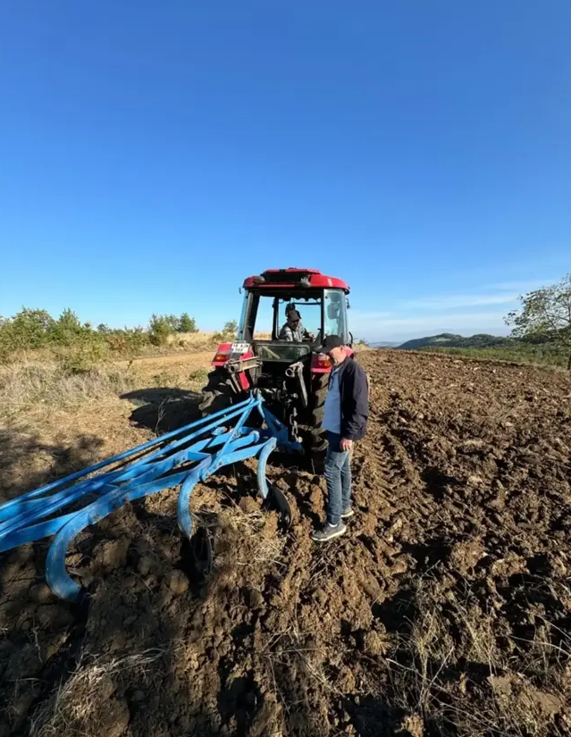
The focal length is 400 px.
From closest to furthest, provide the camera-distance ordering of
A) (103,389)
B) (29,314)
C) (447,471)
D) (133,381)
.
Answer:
(447,471), (103,389), (133,381), (29,314)

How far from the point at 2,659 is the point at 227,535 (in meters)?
1.33

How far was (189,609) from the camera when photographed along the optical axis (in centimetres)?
233

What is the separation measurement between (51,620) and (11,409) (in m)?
4.61

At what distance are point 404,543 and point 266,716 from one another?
5.35 feet

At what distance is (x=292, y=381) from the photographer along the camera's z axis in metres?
4.45

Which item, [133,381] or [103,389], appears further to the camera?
[133,381]

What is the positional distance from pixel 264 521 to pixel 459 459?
245cm

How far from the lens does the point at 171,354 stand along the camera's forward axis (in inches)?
798

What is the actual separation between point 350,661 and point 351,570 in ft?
2.13

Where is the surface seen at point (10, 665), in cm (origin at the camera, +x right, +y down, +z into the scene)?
(-138, 149, 200)

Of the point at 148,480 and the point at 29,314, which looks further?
the point at 29,314

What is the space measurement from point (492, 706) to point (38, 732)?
193 centimetres

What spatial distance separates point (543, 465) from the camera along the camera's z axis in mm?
4122

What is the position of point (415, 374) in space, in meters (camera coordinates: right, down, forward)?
(3.36, 0.17, 10.28)

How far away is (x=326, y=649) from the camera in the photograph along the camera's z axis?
2.12 m

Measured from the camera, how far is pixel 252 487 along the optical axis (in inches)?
147

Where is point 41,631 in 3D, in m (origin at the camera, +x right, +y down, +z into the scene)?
(-1.36, 1.47, 2.22)

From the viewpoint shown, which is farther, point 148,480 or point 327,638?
point 148,480

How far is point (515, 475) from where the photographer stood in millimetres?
3939

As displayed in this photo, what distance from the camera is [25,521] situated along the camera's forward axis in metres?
2.05

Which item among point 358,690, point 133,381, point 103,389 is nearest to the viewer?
point 358,690

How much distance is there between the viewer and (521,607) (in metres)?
2.31
